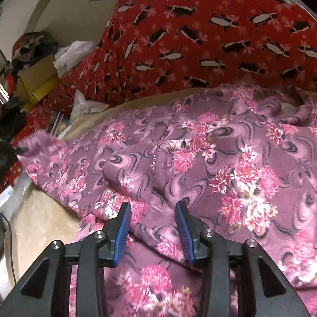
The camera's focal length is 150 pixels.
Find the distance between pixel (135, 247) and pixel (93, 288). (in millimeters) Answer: 69 mm
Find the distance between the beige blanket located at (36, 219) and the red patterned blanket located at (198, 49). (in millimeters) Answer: 462 mm
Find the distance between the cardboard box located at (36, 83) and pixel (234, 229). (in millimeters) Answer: 946 mm
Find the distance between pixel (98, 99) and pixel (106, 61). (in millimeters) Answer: 163 mm
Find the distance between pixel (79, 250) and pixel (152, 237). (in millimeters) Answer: 55 mm
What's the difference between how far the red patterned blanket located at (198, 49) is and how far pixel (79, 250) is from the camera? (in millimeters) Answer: 173 mm
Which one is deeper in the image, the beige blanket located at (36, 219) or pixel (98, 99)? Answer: pixel (98, 99)
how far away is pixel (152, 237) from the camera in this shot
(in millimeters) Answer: 99 mm
